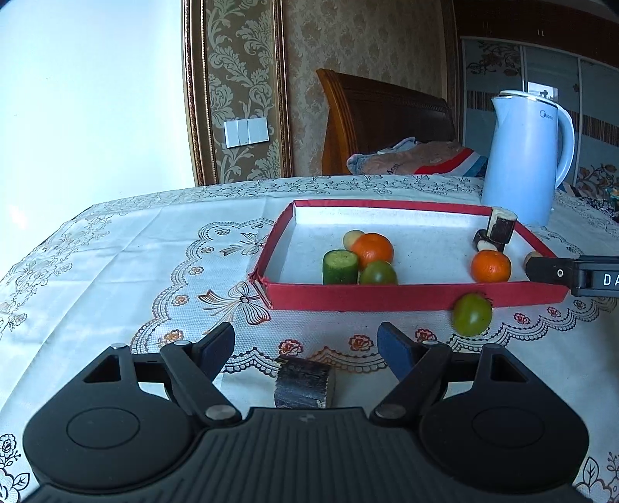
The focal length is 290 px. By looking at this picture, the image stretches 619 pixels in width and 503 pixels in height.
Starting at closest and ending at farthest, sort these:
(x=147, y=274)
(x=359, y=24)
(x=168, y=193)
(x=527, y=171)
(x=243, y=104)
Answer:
(x=147, y=274), (x=527, y=171), (x=168, y=193), (x=243, y=104), (x=359, y=24)

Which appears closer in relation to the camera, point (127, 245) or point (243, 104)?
point (127, 245)

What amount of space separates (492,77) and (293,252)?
3.805m

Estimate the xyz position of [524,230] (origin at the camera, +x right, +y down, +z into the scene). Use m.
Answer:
(0.288, -0.036, 0.302)

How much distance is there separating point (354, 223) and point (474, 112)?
3.647 metres

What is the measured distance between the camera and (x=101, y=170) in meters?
0.661

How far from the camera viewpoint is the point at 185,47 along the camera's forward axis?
0.632m

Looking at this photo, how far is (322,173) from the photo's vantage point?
1321 millimetres

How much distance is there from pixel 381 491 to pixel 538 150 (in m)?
0.537

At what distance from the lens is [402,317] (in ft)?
0.756

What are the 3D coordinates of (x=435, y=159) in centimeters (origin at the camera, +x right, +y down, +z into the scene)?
(66.7, -50.7, 133.3)

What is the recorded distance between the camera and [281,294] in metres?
0.229

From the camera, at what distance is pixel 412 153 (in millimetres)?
1287

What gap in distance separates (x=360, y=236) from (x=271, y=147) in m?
0.840

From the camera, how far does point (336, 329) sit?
224 mm

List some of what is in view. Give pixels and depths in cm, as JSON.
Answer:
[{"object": "red-rimmed tray", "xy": [348, 296], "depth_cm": 22.6}, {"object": "green tomato", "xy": [472, 313], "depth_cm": 19.6}, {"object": "cucumber chunk", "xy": [341, 267], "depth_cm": 25.2}, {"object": "mandarin", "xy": [372, 252], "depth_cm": 27.1}, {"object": "tablecloth", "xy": [116, 263], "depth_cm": 32.7}, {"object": "small pale fruit", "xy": [353, 239], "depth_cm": 30.7}]

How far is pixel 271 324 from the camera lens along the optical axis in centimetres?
23.2

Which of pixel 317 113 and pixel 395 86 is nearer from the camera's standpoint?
pixel 317 113
